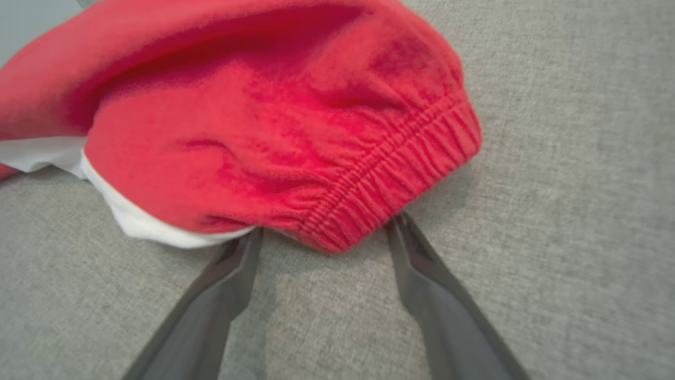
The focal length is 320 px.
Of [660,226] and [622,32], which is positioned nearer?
[660,226]

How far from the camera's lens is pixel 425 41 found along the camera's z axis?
0.082m

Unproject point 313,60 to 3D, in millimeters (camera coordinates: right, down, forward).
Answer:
(-7, -37, 91)

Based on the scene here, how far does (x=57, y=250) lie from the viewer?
128mm

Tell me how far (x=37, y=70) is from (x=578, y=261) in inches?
7.55

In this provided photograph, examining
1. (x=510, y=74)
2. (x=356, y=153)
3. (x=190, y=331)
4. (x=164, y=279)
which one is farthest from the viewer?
(x=510, y=74)

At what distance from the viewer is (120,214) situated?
0.093 m

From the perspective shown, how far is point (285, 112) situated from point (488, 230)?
0.220ft

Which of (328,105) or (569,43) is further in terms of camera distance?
(569,43)

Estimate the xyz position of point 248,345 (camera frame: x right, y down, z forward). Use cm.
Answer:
(-2.5, 4.5, 8.8)

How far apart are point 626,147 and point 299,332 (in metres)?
0.112

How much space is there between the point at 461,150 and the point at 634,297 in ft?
0.173

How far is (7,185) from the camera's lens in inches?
6.60

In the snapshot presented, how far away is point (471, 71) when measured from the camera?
13.2 centimetres

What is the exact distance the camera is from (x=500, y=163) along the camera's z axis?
0.343 feet

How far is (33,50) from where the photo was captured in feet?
0.423

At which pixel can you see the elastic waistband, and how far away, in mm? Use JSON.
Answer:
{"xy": [390, 178], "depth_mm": 84}

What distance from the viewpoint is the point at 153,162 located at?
93 millimetres
